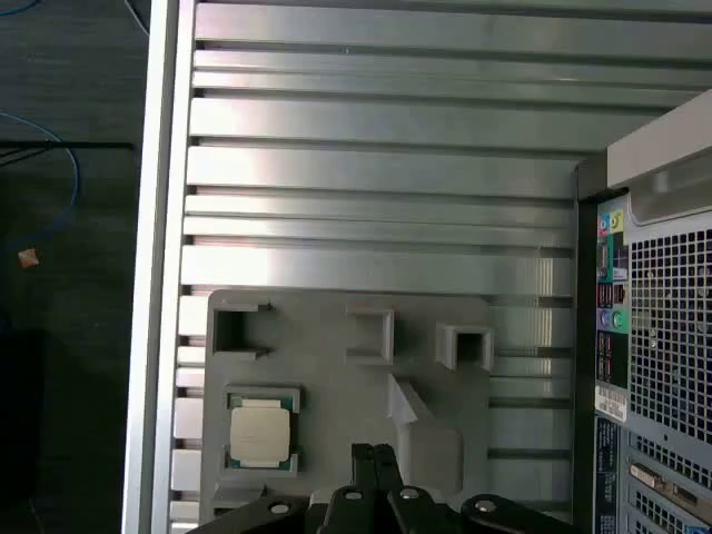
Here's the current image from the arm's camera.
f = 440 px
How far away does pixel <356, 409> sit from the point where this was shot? 0.336 metres.
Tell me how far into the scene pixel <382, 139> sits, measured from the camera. 0.350 metres.
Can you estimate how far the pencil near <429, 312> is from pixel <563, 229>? Not in the image.
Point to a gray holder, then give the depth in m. <334, 391>, 0.336 metres
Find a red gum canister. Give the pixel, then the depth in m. Not visible.
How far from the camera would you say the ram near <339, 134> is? No ram in view.
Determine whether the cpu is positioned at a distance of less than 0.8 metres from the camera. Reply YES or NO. YES.
